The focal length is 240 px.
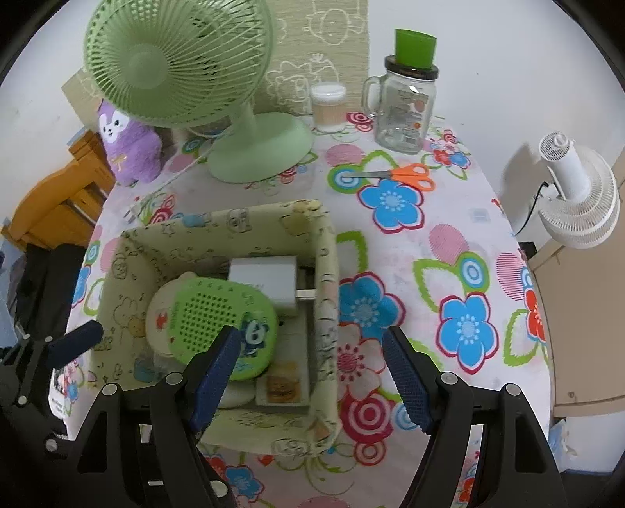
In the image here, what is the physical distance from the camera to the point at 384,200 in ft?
0.913

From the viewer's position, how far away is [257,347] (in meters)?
0.159

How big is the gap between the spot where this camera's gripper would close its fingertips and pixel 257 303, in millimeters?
57

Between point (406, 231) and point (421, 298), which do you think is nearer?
point (421, 298)

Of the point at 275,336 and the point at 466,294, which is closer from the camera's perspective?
the point at 275,336

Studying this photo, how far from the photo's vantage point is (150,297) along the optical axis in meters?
0.208

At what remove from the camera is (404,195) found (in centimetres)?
28.0

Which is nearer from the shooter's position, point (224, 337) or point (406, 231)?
point (224, 337)

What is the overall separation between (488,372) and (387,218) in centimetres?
20.8

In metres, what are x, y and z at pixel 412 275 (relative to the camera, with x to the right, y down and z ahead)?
(0.106, 0.008, 0.234)

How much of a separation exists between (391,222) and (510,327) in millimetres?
191

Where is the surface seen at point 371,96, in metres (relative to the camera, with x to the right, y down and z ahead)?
(0.089, -0.248, 0.276)

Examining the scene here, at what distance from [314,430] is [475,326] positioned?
196 mm

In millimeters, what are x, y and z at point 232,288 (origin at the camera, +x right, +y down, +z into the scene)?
(-58, 15, 173)

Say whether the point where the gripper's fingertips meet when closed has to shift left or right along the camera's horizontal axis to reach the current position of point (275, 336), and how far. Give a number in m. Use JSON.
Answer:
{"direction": "left", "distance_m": 0.026}

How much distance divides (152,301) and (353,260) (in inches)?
8.28

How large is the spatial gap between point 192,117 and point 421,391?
0.960 ft

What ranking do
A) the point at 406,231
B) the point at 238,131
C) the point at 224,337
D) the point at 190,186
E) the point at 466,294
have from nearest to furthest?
the point at 224,337
the point at 466,294
the point at 406,231
the point at 238,131
the point at 190,186

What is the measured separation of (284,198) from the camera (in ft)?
0.966

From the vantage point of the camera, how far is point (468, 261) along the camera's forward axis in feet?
0.763

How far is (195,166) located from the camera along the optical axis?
0.353 metres

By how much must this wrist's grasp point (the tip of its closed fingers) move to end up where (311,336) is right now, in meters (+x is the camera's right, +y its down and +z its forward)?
(0.000, 0.022, 0.069)

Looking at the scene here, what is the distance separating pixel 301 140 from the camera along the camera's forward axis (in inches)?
12.81

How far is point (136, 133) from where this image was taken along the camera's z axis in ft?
0.927

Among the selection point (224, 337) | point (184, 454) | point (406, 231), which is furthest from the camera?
point (406, 231)

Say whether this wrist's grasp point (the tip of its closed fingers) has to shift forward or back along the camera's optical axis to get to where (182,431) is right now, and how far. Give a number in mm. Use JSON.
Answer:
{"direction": "back", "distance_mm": 80}

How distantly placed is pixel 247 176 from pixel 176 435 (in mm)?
324
